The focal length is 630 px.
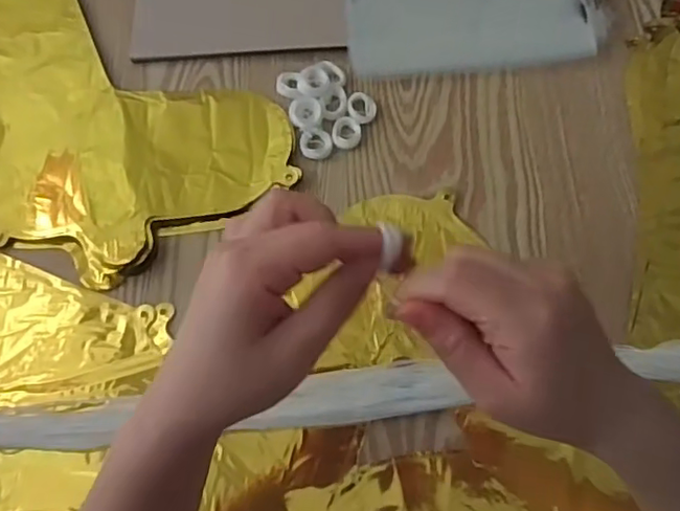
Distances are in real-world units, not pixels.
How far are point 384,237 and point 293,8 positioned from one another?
15.29 inches

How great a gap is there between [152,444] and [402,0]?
0.447 meters

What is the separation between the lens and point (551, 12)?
0.542 metres

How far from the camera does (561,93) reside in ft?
1.704

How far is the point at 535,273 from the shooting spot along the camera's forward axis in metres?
0.238

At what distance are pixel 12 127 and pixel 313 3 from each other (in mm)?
277

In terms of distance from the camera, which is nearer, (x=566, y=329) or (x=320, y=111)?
(x=566, y=329)

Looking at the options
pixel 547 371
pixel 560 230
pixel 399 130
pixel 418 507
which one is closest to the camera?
pixel 547 371

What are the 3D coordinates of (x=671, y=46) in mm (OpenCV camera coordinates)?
(280, -174, 525)

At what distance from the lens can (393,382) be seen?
0.434 m

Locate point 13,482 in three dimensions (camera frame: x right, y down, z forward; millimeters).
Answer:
(-222, 155, 433)

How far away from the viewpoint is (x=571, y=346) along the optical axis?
0.233 meters

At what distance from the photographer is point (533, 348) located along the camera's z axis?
229mm

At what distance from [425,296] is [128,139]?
0.370 m

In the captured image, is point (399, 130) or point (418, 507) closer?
point (418, 507)

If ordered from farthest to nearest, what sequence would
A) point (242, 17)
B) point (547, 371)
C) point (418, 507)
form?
point (242, 17), point (418, 507), point (547, 371)

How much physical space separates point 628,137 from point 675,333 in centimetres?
16.3

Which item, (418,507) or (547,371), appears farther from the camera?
(418,507)

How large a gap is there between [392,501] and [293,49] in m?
0.384

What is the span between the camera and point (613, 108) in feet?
1.672

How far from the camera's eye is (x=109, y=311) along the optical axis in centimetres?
47.7

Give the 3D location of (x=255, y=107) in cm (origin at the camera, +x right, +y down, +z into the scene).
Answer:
(-6.8, -12.1, 53.1)

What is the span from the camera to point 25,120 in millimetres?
543
